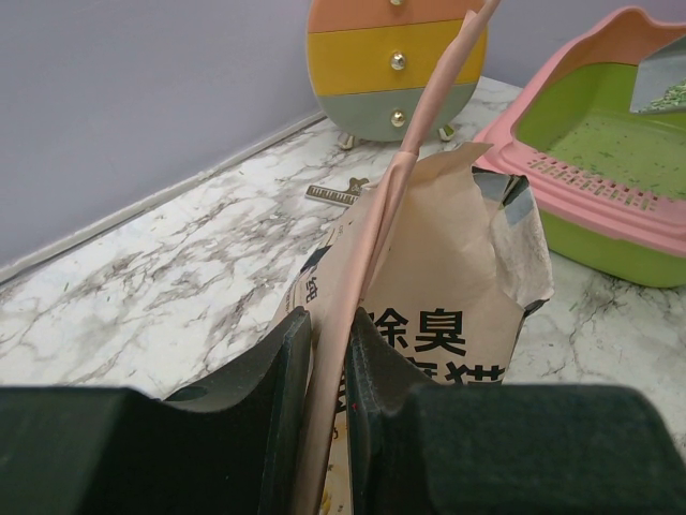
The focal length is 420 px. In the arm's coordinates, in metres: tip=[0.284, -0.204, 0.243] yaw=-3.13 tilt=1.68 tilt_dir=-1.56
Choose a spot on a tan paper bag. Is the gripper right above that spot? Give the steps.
Tan paper bag: at (440, 251)
Spot straight below the gripper: (326, 315)
Offset right in the picture ≈ 0.044 m
Offset up in the picture ≈ 0.029 m
Picture right, in the arm's axes = (cos(yaw), sin(yaw)) = (cos(-3.13), sin(-3.13)) = (-1.000, -0.012)
Picture up, in the arm's axes = (-sin(yaw), cos(yaw)) = (0.012, -1.000)
Move = offset right × picture right + offset up × picture up = 0.044 × (-1.000, -0.012) + 0.029 × (0.012, -1.000) = (-0.044, -0.030) m
New position = tip + move = (0.284, -0.204) + (-0.044, -0.030) = (0.240, -0.234) m
Distance to move = √((-0.044)² + (-0.030)²) = 0.053 m
Lined up (within 0.02 m)? 0.053 ≥ 0.02, so no
